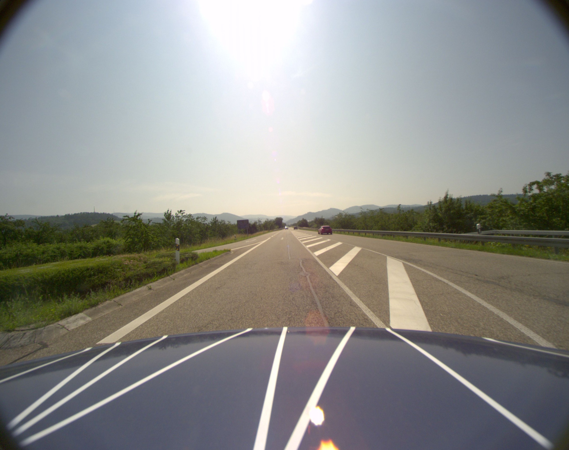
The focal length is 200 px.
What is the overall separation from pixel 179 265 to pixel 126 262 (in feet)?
5.72

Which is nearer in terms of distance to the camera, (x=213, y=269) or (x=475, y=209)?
(x=213, y=269)

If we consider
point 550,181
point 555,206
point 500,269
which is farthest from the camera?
point 555,206

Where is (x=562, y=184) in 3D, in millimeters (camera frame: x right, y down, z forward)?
(15083, -2293, 10873)

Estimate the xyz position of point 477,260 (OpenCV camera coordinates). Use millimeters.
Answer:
(8151, 1389, 8507)

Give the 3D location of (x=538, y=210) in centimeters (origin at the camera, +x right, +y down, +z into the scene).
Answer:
(1334, -89, 1053)

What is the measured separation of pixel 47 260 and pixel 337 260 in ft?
78.4

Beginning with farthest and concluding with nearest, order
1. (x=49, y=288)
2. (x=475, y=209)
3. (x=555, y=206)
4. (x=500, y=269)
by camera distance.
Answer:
(x=475, y=209), (x=555, y=206), (x=500, y=269), (x=49, y=288)

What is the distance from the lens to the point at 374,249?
527 inches

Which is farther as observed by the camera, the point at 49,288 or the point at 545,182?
the point at 545,182

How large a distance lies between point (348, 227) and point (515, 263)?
4681 centimetres

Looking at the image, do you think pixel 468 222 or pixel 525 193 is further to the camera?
pixel 468 222

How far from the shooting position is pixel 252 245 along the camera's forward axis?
19.0 meters

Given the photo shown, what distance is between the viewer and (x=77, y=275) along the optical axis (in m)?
4.62

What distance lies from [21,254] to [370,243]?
2833 cm

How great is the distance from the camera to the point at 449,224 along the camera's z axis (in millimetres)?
17444

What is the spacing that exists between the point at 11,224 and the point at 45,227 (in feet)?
25.1

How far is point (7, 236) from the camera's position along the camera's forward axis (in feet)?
95.2

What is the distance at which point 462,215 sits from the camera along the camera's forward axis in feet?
59.2

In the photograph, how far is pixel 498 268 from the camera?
266 inches

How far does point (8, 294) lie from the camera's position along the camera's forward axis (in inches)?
161

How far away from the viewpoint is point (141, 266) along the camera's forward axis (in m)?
6.75

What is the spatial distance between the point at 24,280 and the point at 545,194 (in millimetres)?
21277
